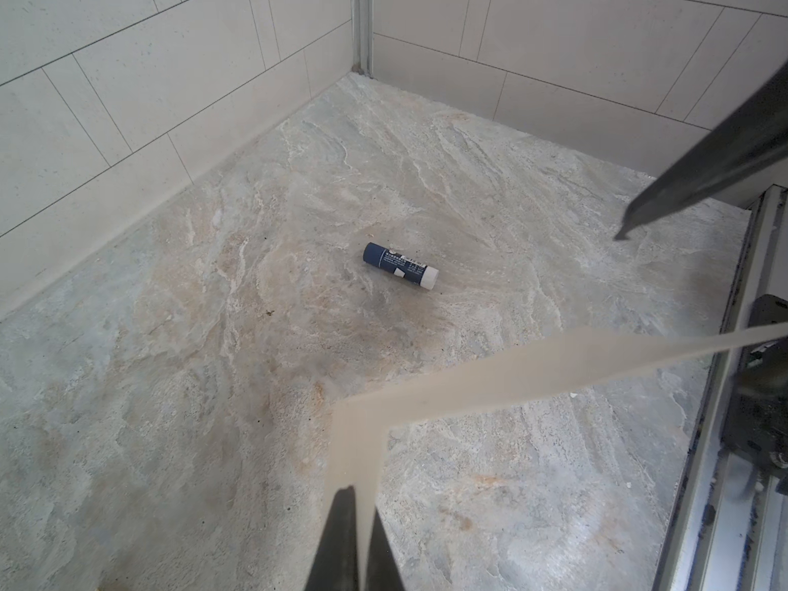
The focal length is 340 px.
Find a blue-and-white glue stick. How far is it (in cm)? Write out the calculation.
Position in the image: (417, 273)
Edge pixels: (363, 251), (435, 280)
Size in the image = sqrt((435 - 363)**2 + (280 - 251)**2) = 78 px
Actual size ~ 9.9 cm
Distance = focal length * actual size / size in the image = 340 * 9.9 / 78 = 43.2 cm
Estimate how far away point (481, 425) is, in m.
0.346
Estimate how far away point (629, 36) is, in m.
0.485
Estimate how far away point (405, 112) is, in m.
0.641
